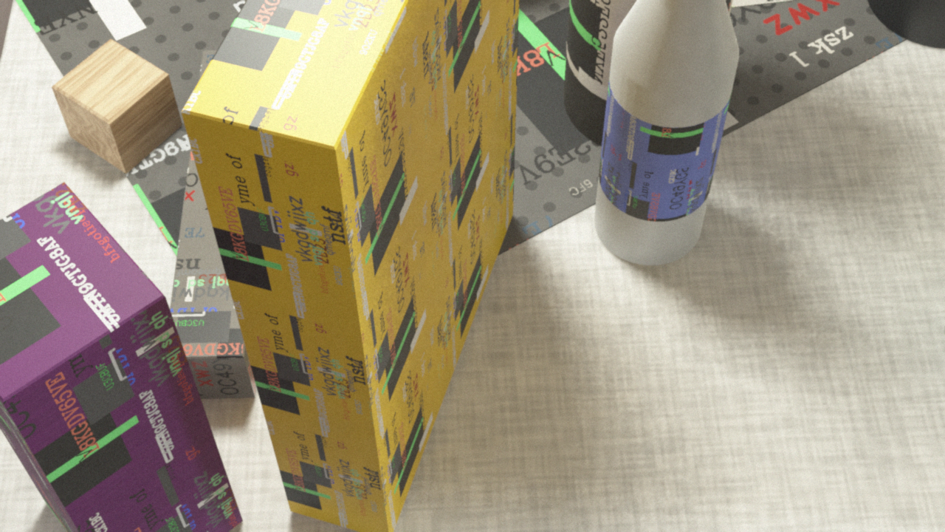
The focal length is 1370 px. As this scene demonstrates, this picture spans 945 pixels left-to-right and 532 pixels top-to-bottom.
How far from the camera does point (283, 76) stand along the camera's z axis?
0.432m

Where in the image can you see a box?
(100,381)

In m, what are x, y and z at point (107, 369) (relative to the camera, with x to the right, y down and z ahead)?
(-0.135, 0.038, 0.506)

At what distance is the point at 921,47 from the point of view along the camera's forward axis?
841 mm

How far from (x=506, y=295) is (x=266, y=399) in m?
0.201

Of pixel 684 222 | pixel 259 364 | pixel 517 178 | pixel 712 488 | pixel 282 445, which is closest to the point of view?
pixel 259 364

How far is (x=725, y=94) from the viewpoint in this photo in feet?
2.133

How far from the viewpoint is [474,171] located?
0.630 metres

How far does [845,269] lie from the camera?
746 mm

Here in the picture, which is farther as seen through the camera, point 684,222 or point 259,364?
point 684,222

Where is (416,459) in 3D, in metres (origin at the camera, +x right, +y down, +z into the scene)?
(-0.028, 0.095, 0.668)

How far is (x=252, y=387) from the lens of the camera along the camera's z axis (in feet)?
2.271

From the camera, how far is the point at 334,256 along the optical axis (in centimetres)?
46.5

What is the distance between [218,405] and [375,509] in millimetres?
118

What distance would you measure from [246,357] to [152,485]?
107mm

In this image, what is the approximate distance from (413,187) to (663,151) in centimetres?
18.7

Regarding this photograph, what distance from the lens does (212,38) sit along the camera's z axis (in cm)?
84.8

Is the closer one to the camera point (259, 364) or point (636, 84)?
point (259, 364)
